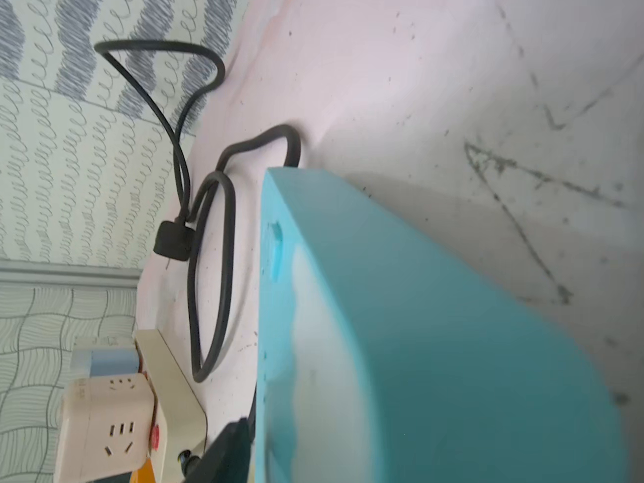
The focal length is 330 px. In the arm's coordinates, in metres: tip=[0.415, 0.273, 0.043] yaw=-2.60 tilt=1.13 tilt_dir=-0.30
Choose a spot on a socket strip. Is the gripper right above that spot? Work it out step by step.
Socket strip: pixel (180, 426)
Where the gripper would land: (399, 427)
Error right in the image ≈ -0.203 m
Error up in the image ≈ -0.029 m
Image right, in the arm's axes = (cos(yaw), sin(yaw)) = (cos(-2.60), sin(-2.60)) = (-0.857, -0.516)
Image up, in the arm's axes = (-sin(yaw), cos(yaw)) = (0.516, -0.857)
Move = error right * image right + error up * image up = -0.203 * (-0.857, -0.516) + (-0.029) * (0.516, -0.857) = (0.159, 0.130) m
Goal = tip + move = (0.415, 0.273) + (0.159, 0.130) = (0.574, 0.403) m
Distance to move = sqrt(0.159^2 + 0.130^2) = 0.205 m
Lined up (within 0.02 m)? 0.205 >= 0.02, so no
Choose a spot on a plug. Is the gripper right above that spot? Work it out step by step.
Plug: pixel (107, 408)
Where the gripper would land: (399, 427)
Error right in the image ≈ -0.235 m
Error up in the image ≈ -0.018 m, after correcting for the viewing angle (in raw pixels, the point is above the landing spot)
Image right, in the arm's axes = (cos(yaw), sin(yaw)) = (cos(-2.60), sin(-2.60)) = (-0.857, -0.516)
Image up, in the arm's axes = (-sin(yaw), cos(yaw)) = (0.516, -0.857)
Move = error right * image right + error up * image up = -0.235 * (-0.857, -0.516) + (-0.018) * (0.516, -0.857) = (0.192, 0.137) m
Goal = tip + move = (0.415, 0.273) + (0.192, 0.137) = (0.607, 0.410) m
Distance to move = sqrt(0.192^2 + 0.137^2) = 0.236 m
Lined up (within 0.02 m)? 0.236 >= 0.02, so no
